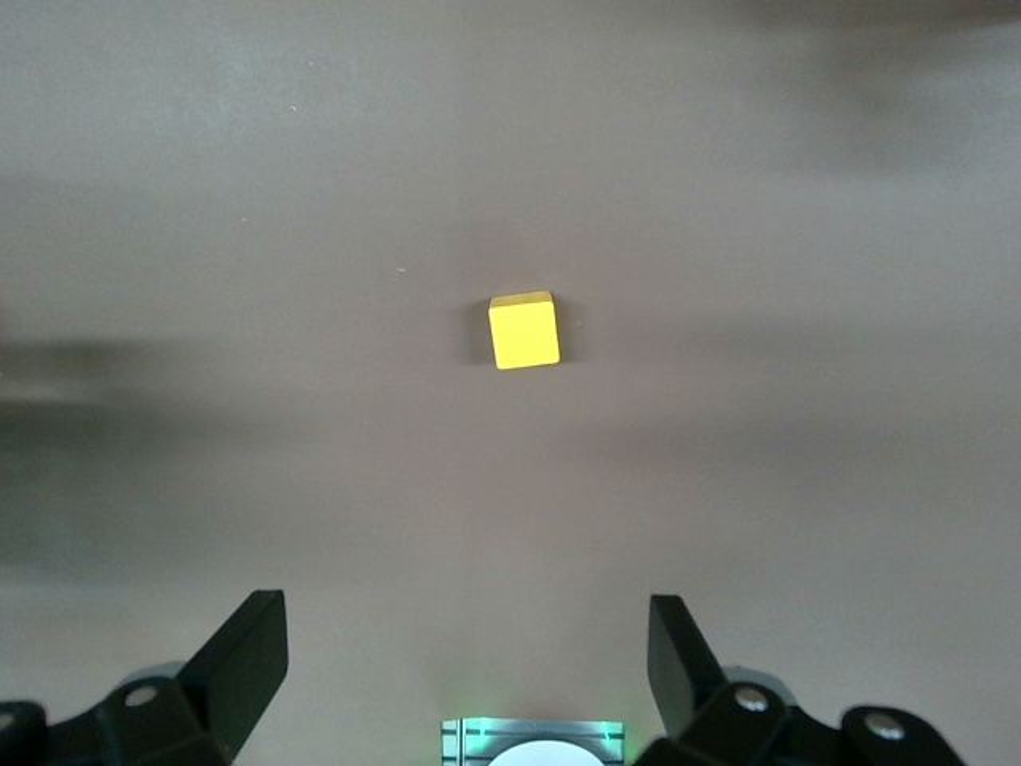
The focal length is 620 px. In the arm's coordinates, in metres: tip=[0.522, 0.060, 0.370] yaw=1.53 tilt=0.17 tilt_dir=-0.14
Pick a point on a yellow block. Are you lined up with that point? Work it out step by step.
Yellow block: pixel (522, 319)
Where the gripper would land: (502, 343)
Gap right in the picture ≈ 0.015 m
Gap up in the picture ≈ 0.019 m
Picture right, in the arm's axes = (cos(yaw), sin(yaw)) = (cos(1.53), sin(1.53)) = (0.041, 0.999)
Picture up, in the arm's axes = (-sin(yaw), cos(yaw)) = (-0.999, 0.041)
Move = gap right × picture right + gap up × picture up = 0.015 × (0.041, 0.999) + 0.019 × (-0.999, 0.041) = (-0.018, 0.016) m
Target = tip + move = (0.522, 0.060) + (-0.018, 0.016) = (0.504, 0.076) m
Length of the move = √((-0.018)² + 0.016²) = 0.024 m
Lined up (within 0.02 m)? 0.024 ≥ 0.02, so no
